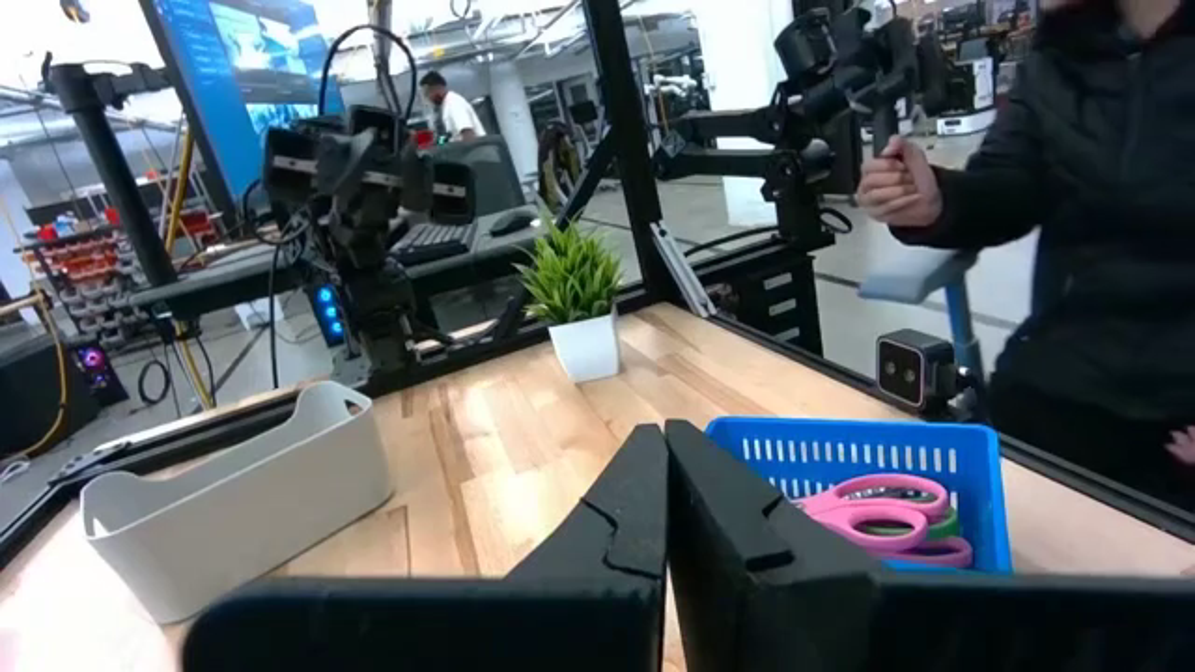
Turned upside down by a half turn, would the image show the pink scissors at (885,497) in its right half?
no
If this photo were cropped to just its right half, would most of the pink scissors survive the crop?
yes
